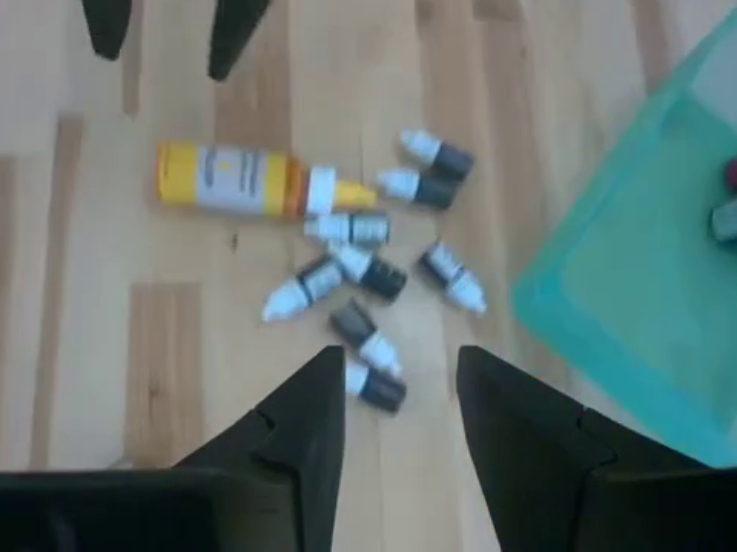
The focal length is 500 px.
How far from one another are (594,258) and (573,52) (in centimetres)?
15.6

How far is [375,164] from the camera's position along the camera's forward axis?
0.31m

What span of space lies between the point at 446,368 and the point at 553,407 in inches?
8.71

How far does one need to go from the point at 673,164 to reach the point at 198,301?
33.8 cm

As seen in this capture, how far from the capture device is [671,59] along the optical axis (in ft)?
1.26

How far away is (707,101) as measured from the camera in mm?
379

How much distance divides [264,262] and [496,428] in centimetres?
22.0

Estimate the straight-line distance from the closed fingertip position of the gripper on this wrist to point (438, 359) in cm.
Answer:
19.0

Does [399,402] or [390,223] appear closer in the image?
[399,402]

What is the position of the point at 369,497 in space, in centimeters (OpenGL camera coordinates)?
(0.0, -12.0, -26.8)

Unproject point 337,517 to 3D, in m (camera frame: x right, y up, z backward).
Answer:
(-0.017, -0.129, -0.263)

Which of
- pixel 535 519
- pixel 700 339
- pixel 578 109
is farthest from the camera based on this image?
pixel 578 109

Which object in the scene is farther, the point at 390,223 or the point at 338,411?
the point at 390,223

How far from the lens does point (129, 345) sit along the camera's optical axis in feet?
0.85

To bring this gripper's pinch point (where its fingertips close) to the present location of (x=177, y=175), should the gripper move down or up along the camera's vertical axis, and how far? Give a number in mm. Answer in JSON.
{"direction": "up", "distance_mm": 71}

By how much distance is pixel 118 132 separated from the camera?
0.28 meters

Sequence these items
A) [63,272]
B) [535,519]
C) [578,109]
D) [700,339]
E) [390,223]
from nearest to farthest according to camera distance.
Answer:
[535,519] → [63,272] → [390,223] → [700,339] → [578,109]

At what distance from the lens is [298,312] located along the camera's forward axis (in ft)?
0.93

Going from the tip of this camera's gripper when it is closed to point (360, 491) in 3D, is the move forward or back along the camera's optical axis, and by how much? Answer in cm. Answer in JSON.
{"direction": "forward", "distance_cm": 15.9}

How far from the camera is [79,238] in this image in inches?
10.51

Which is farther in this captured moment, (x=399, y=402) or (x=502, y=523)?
(x=399, y=402)

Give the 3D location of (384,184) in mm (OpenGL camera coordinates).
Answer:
(10, 56, -306)

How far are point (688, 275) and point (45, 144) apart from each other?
0.41 metres

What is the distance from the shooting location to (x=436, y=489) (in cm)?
27.7

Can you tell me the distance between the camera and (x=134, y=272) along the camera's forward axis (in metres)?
0.27

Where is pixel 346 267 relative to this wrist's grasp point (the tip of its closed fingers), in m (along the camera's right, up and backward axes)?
(-0.020, 0.024, -0.172)

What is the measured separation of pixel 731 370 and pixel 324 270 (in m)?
0.28
